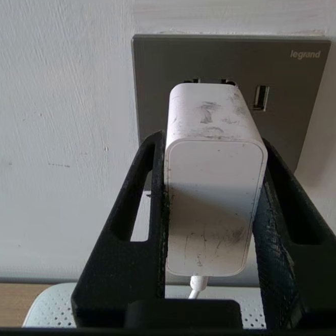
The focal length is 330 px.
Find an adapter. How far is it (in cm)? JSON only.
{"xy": [214, 183], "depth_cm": 9.5}
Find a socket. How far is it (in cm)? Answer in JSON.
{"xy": [289, 102], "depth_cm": 16.1}
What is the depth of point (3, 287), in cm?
24.0
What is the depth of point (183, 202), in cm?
9.9
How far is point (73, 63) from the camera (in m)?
0.163
